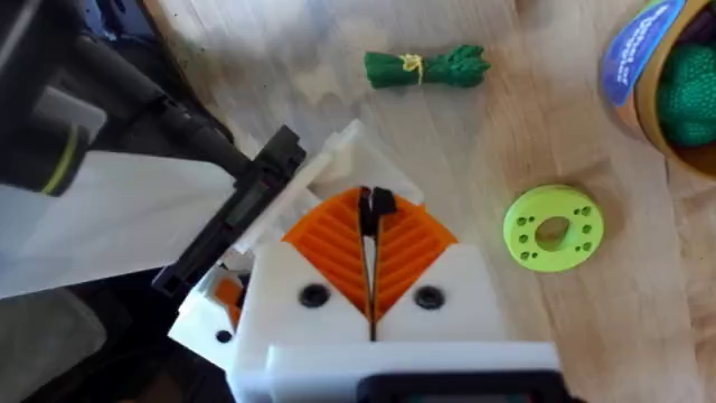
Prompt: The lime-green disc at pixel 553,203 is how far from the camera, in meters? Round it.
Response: 0.38

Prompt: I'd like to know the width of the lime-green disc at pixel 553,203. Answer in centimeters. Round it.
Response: 9

